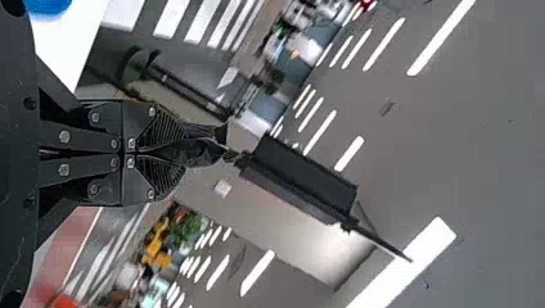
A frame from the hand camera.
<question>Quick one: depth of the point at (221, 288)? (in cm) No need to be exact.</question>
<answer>593 cm</answer>
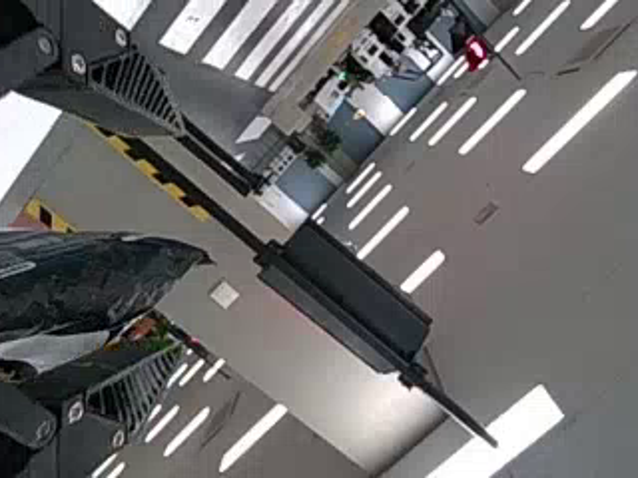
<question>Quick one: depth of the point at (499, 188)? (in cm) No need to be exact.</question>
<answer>439 cm</answer>
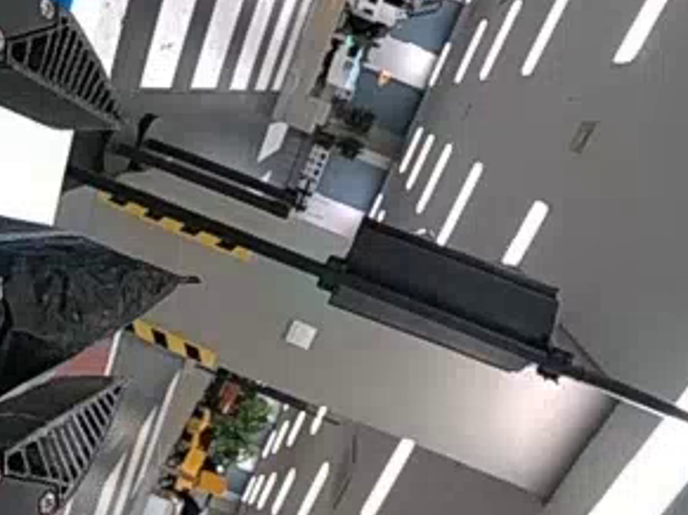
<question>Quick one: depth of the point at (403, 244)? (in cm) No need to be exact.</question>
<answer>172 cm</answer>
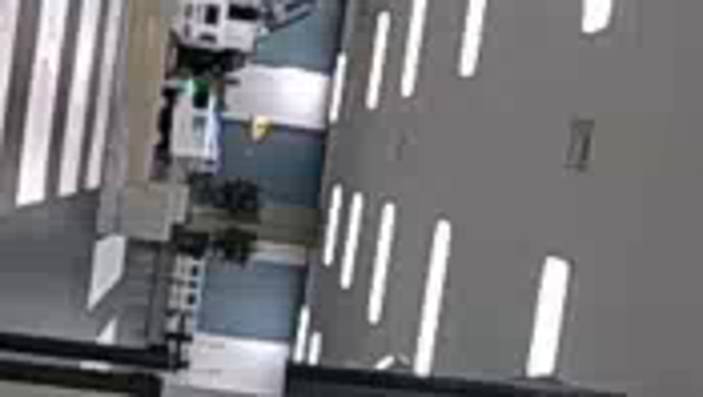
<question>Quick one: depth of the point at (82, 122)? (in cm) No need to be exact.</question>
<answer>541 cm</answer>
